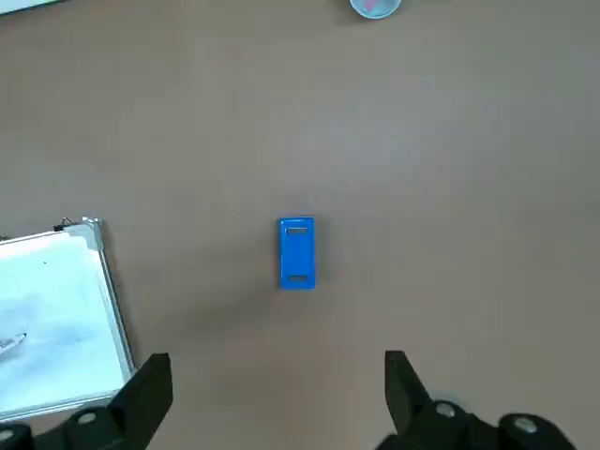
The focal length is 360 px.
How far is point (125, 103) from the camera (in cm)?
55.5
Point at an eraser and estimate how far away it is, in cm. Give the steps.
Position in the image: (297, 251)
Edge pixels: (296, 217), (296, 289)
Size in the image = 289 - 217 = 72 px
True size ≈ 10.8 cm
Depth = focal length · true size / size in the image = 360 · 10.8 / 72 = 54.0 cm
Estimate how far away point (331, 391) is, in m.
0.599
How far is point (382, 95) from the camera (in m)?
0.547
